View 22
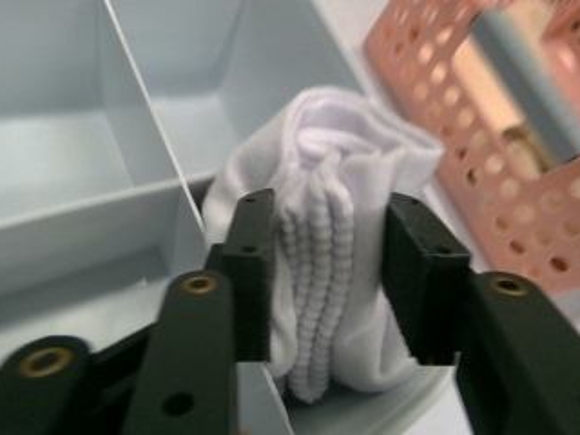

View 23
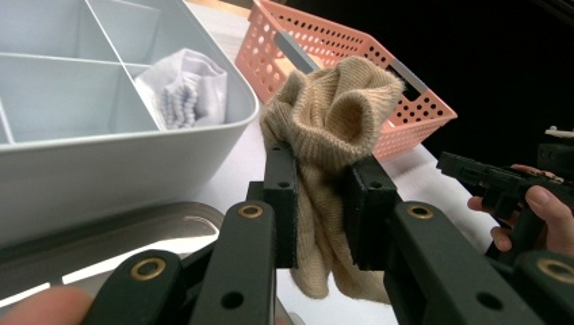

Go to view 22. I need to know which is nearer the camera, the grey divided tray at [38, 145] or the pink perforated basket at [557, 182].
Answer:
grey divided tray
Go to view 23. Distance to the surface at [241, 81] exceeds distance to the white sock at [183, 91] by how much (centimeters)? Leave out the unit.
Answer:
2.7
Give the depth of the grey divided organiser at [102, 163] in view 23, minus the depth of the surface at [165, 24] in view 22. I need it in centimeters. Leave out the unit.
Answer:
-3.4
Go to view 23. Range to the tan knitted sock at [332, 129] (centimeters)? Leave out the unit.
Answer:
9.8
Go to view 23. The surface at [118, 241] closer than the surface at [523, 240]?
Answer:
Yes
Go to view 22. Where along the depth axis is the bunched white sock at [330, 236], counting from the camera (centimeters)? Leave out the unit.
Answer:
9.4
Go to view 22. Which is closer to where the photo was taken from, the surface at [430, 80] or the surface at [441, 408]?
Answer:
surface at [441, 408]
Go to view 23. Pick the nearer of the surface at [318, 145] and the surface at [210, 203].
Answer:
surface at [318, 145]
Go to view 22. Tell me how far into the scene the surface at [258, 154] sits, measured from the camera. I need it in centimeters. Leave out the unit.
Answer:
10.6
